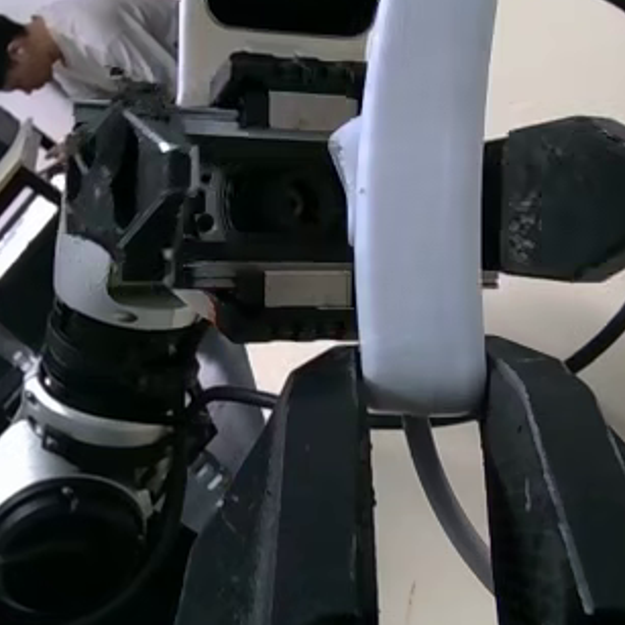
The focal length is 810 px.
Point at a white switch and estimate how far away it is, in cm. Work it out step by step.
Location: (420, 174)
Opposite edges: (358, 177), (482, 181)
Apparent span = sqrt((482 - 358)^2 + (181 - 177)^2) = 124 px
Actual span ≈ 1.4 cm
Depth = focal length * actual span / apparent span = 810 * 1.4 / 124 = 9.1 cm
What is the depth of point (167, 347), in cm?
31.8
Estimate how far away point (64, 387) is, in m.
0.321
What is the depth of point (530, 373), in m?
0.081
